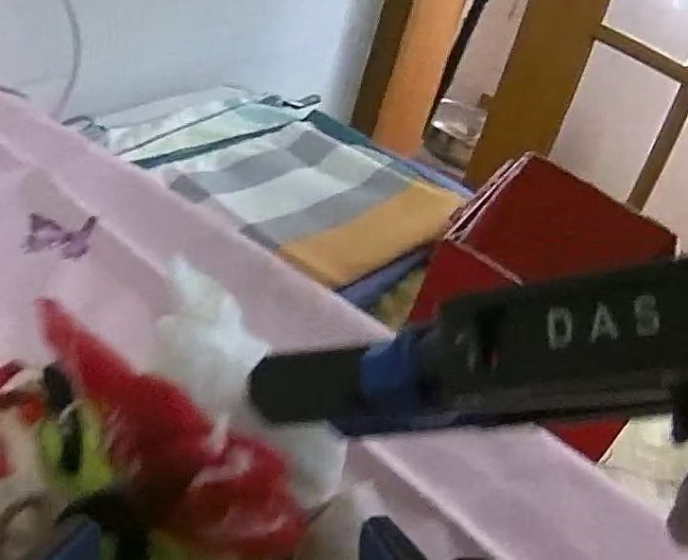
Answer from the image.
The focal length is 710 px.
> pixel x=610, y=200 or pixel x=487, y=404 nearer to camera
pixel x=487, y=404
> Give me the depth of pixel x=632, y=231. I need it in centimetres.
68.0
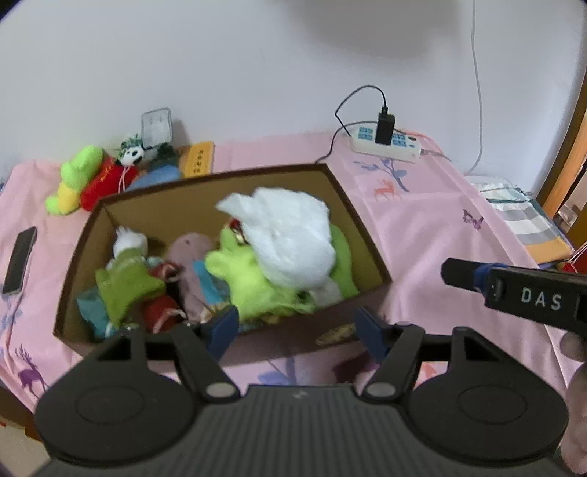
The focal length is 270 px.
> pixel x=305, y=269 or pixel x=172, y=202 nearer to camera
pixel x=305, y=269
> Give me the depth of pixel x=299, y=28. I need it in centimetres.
43.6
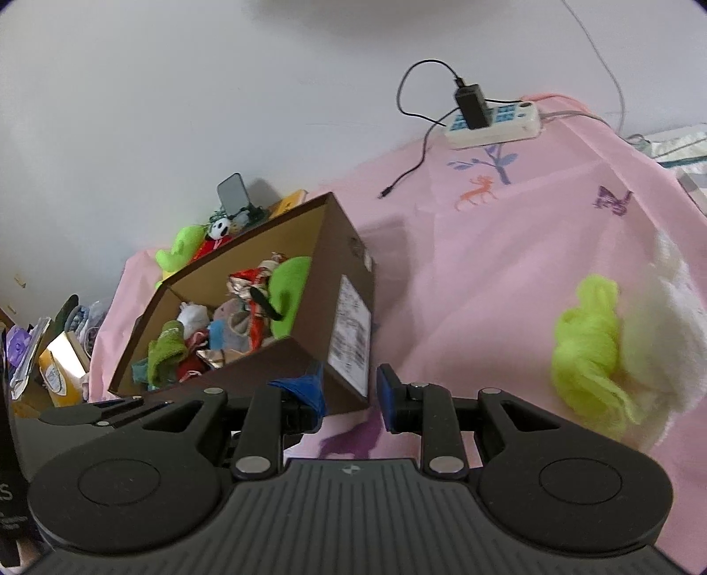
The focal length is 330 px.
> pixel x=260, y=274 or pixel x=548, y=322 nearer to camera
pixel x=548, y=322
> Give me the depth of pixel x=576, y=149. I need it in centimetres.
34.4
